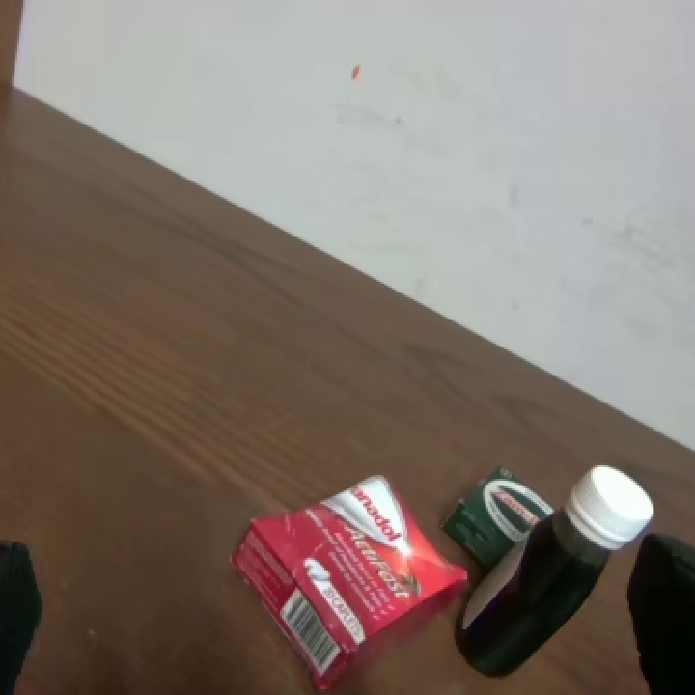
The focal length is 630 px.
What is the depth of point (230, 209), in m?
0.652
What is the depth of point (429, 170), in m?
0.579
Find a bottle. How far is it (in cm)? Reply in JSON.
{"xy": [535, 587], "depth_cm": 27.4}
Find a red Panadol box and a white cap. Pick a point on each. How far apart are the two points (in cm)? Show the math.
Red Panadol box: at (338, 560), depth: about 27.2 cm
White cap: at (609, 508), depth: about 25.6 cm
Gap across the image: about 11.4 cm
Depth gap = 27.2 - 25.6 = 1.6 cm
Straight-line distance = sqrt(gap across the image^2 + depth gap^2) = sqrt(11.4^2 + 1.6^2) = 11.5 cm
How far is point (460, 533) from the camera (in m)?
0.364
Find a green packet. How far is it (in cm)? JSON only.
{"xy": [500, 510], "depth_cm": 36.3}
